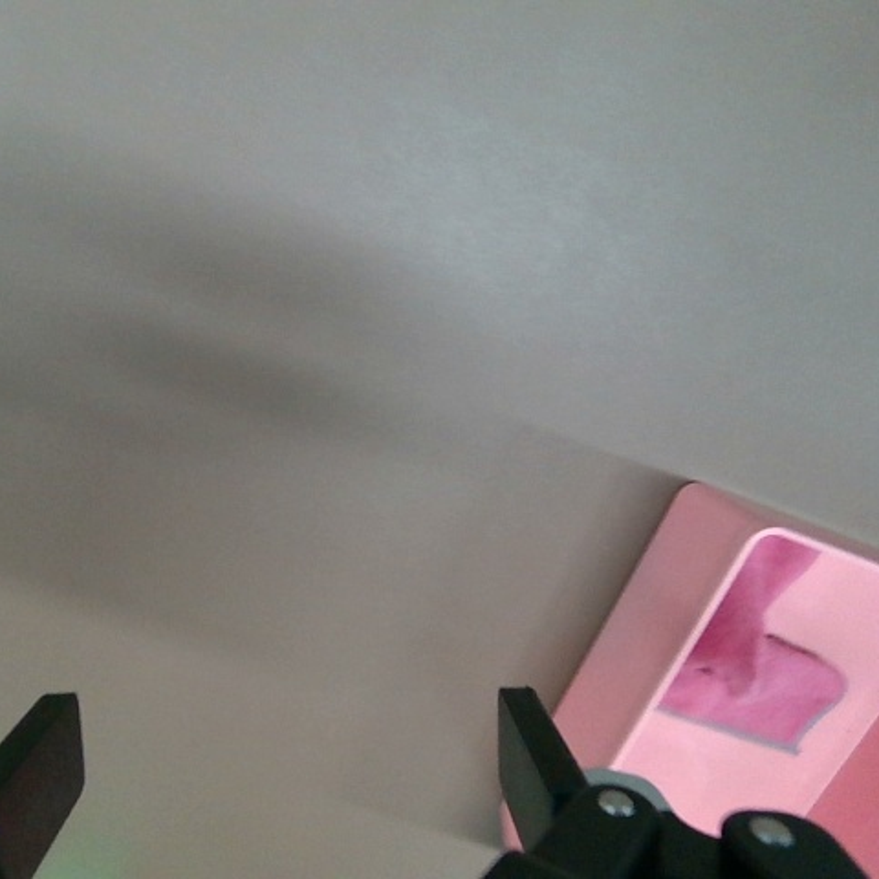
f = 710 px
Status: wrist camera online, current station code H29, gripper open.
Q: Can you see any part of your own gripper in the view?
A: Yes, its black fingers.
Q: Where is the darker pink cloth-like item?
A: In the light pink container.
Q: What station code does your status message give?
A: My status message gives station code H29.
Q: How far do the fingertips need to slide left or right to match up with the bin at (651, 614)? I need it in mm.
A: right 208 mm
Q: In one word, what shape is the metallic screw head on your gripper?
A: Round
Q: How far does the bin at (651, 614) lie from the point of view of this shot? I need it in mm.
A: roughly 442 mm
